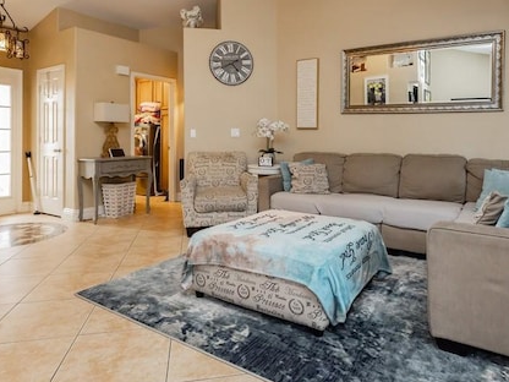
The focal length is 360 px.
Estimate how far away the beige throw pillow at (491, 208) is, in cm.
203.7
